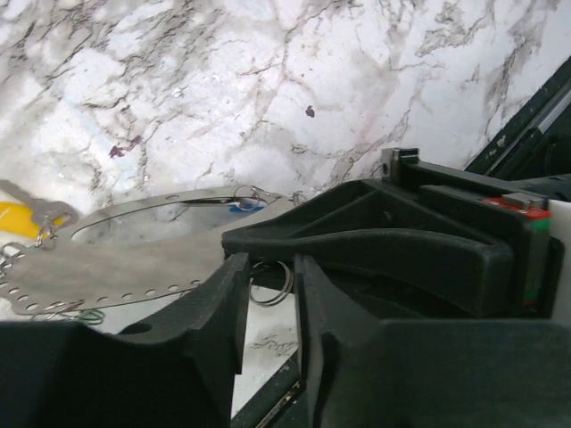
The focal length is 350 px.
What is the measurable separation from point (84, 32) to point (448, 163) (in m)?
0.32

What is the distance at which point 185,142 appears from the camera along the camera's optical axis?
0.26 metres

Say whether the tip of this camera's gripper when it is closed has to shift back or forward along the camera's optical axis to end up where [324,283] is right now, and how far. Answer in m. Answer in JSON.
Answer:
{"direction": "back", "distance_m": 0.040}

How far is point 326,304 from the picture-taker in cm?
9.0

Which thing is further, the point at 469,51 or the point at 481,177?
the point at 469,51

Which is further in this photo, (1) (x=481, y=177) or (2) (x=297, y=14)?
(2) (x=297, y=14)

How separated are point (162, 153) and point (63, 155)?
6.5 centimetres

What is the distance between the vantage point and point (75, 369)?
0.04m

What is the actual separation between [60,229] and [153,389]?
22.1 centimetres

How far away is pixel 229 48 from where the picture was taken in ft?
0.88

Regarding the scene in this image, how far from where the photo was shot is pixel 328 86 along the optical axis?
29.4cm

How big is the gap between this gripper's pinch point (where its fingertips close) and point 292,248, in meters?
0.01

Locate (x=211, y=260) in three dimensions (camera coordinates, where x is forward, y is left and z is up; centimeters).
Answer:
(21.3, 4.7, -2.6)

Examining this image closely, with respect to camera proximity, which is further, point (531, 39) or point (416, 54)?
point (531, 39)

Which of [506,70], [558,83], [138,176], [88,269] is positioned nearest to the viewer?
[88,269]

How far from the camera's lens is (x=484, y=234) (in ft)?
0.35

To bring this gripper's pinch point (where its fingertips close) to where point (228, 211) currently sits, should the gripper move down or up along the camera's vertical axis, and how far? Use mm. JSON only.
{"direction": "up", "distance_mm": 24}

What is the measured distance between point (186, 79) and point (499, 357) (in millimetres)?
274

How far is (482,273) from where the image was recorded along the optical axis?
0.10 meters

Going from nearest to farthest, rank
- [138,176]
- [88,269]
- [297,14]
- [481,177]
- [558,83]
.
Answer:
1. [481,177]
2. [88,269]
3. [138,176]
4. [297,14]
5. [558,83]

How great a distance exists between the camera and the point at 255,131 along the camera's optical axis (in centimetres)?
27.7

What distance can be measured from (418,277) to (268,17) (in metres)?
0.25

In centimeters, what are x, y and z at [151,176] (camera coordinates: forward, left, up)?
(25.4, 10.0, 3.1)

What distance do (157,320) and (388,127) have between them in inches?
11.09

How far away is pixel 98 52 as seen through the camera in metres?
0.24

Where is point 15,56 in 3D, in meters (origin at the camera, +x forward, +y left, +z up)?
(0.227, 0.179, 0.106)

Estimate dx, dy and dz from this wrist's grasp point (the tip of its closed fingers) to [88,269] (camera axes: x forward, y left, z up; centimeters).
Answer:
(7.0, 12.0, -1.4)
